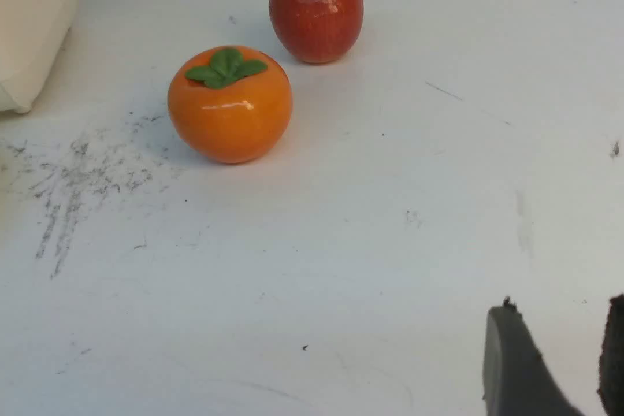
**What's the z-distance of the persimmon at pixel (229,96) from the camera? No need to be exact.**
About 33 cm

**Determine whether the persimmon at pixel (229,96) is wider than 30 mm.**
Yes

